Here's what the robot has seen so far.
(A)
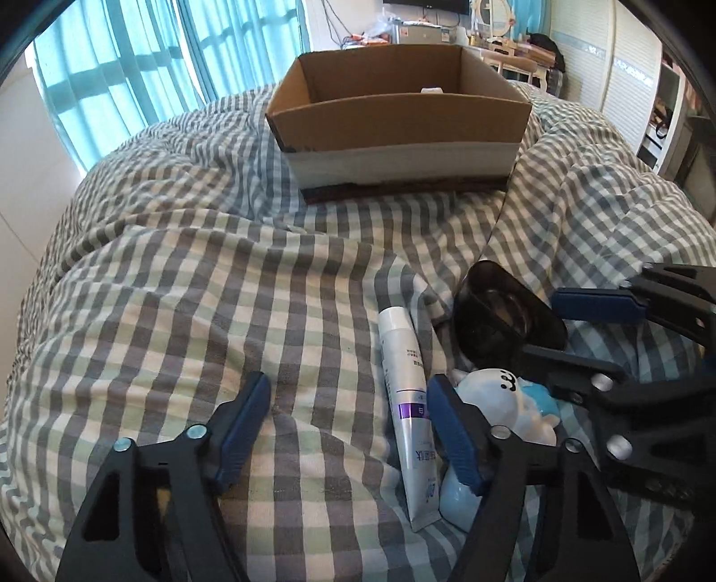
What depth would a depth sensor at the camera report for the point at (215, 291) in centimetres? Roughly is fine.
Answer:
approx. 13 cm
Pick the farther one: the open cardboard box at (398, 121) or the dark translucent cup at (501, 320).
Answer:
the open cardboard box
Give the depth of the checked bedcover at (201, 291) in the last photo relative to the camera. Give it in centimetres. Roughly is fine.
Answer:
approx. 12 cm
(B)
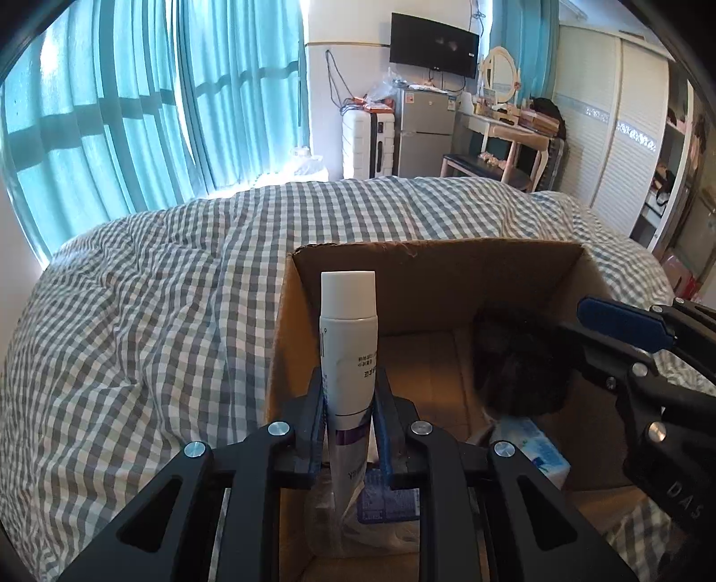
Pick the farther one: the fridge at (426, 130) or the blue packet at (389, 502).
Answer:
the fridge
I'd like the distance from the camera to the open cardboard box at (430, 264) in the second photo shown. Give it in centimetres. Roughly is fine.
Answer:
approx. 17 cm
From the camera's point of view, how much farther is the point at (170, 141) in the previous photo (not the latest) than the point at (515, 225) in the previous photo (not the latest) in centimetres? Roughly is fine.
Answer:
approx. 15 cm
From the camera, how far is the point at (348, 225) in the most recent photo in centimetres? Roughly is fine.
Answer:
approx. 34 cm
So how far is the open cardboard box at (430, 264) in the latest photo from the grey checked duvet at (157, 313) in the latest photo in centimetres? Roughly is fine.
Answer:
approx. 28 cm
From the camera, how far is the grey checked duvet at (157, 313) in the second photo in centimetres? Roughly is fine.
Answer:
approx. 25 cm
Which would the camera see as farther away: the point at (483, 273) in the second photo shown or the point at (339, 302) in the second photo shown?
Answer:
the point at (483, 273) in the second photo shown
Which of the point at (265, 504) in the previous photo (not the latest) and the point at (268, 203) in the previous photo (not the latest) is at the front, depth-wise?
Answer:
the point at (265, 504) in the previous photo (not the latest)
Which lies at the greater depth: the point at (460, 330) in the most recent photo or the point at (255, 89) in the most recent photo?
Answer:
the point at (255, 89) in the most recent photo
